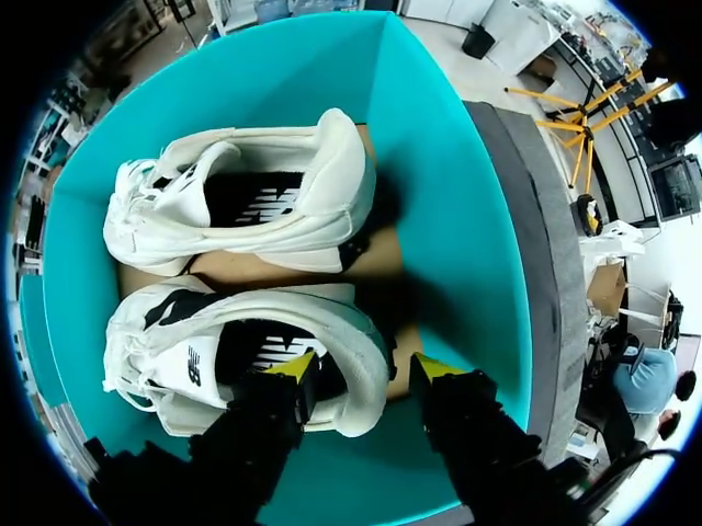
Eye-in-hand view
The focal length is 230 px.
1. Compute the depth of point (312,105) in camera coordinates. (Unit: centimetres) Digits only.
16.3
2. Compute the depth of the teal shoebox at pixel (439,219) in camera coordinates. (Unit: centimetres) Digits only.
12.2
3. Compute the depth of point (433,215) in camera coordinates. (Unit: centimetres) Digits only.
12.7
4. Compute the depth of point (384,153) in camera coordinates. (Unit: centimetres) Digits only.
18.1
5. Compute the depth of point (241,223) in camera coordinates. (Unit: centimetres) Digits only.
14.8
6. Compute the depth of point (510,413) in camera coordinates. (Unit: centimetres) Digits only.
7.8
